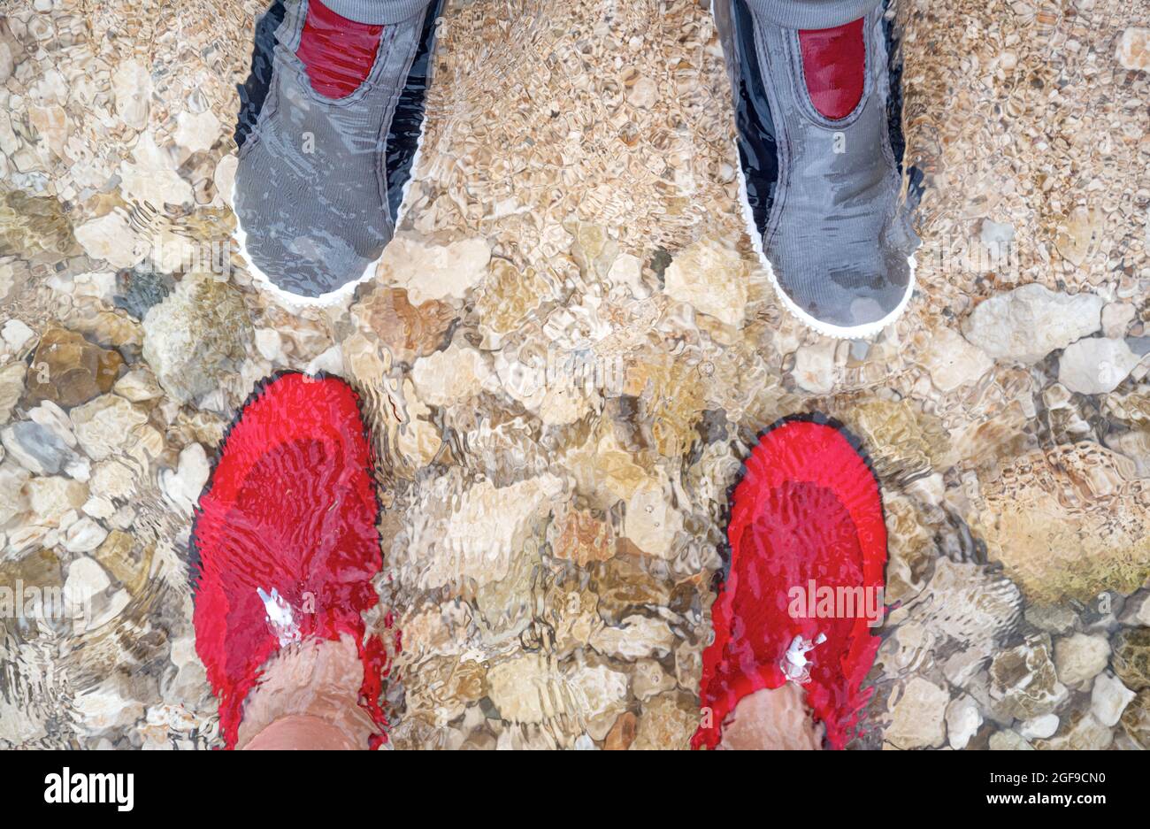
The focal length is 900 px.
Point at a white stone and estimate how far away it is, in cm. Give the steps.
Location: (1031, 322)
Edge pixels: (962, 333), (1100, 311)
Size in the image = sqrt((1100 - 962)^2 + (333 - 311)^2) = 140 px
Actual size: about 7.7 cm
Depth = focal length * actual size / size in the image = 900 * 7.7 / 140 = 49.5 cm
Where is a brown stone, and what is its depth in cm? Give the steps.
Location: (70, 369)
Edge pixels: (27, 375), (123, 361)
Size in the image = sqrt((123 - 27)^2 + (375 - 361)^2) = 97 px
Actual size: about 5.5 cm
Depth = focal length * actual size / size in the image = 900 * 5.5 / 97 = 51.0 cm
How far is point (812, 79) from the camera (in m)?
0.462
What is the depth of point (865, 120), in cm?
47.2
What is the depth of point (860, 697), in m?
0.494
